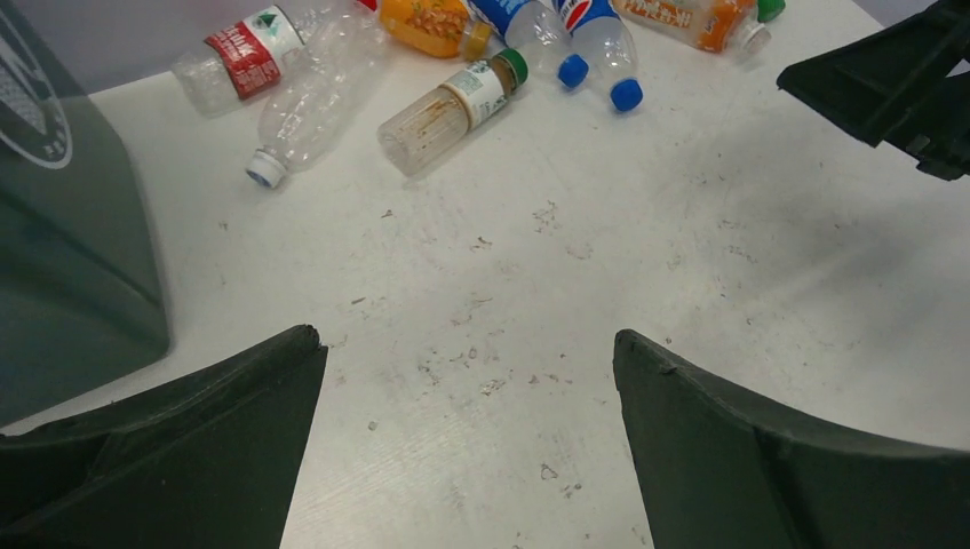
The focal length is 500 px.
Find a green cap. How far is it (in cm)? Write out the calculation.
Pixel: (514, 57)
Edge pixels: (504, 49), (524, 81)
Size in the image = √((524 − 504)² + (81 − 49)²) = 38 px
True size ≈ 3.7 cm
Depth = focal length × true size / size in the image = 500 × 3.7 / 38 = 48.7 cm
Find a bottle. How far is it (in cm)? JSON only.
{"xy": [429, 126], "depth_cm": 46.3}
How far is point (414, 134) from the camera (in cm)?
45.7
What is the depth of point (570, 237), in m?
0.469
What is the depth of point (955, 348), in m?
0.431
